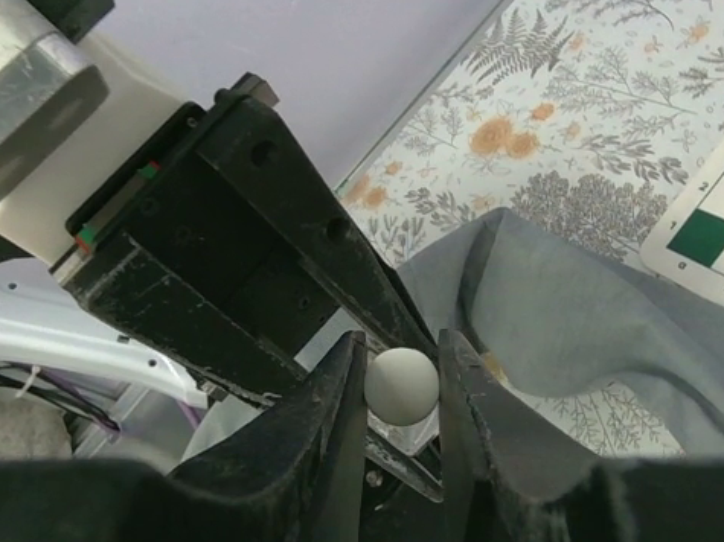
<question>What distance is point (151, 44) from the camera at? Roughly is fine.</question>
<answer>0.67 m</answer>
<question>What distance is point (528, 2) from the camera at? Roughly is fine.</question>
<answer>0.70 m</answer>
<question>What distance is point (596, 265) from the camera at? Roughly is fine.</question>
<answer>0.44 m</answer>
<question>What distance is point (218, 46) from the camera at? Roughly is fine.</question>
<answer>0.70 m</answer>
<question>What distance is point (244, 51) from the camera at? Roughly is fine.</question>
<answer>0.71 m</answer>
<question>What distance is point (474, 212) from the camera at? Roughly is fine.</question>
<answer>0.61 m</answer>
